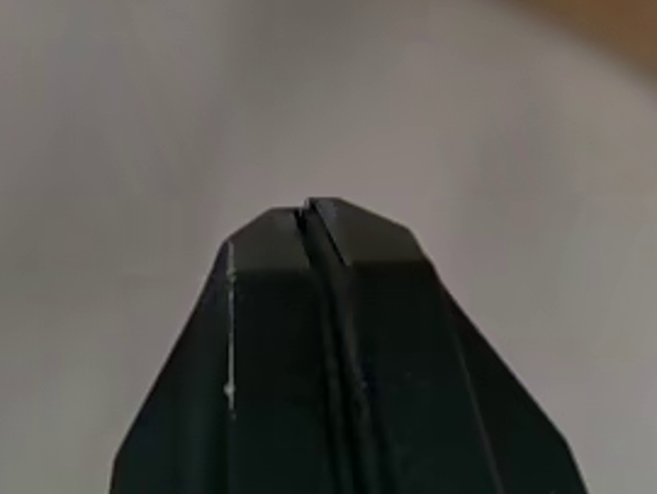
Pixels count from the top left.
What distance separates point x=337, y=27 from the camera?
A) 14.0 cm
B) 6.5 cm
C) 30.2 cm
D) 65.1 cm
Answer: A
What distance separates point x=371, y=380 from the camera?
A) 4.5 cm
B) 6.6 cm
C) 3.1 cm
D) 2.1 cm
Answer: B
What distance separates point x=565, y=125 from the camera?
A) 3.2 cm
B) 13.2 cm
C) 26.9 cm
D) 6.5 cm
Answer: B
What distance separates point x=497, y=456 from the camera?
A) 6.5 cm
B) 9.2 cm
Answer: A
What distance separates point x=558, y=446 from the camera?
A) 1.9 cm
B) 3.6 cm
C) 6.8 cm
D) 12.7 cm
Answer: C
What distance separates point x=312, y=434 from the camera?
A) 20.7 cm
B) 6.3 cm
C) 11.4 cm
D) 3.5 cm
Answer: B
